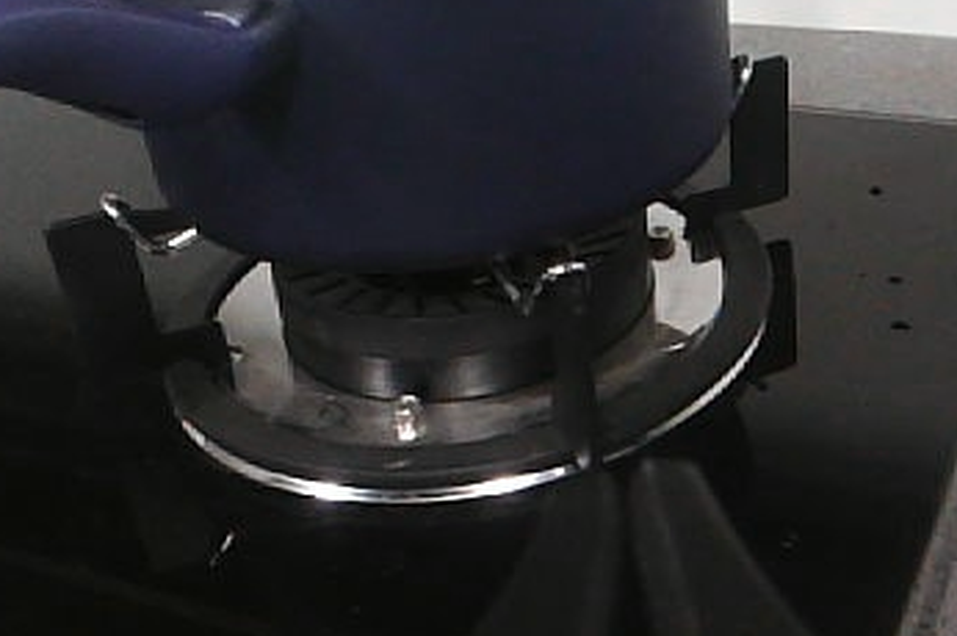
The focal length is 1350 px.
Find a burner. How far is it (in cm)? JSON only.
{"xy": [449, 333], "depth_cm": 34.6}
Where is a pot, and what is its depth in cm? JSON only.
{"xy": [407, 23], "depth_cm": 28.4}
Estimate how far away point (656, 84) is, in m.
0.319
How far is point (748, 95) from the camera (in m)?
0.408
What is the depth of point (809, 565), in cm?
30.2
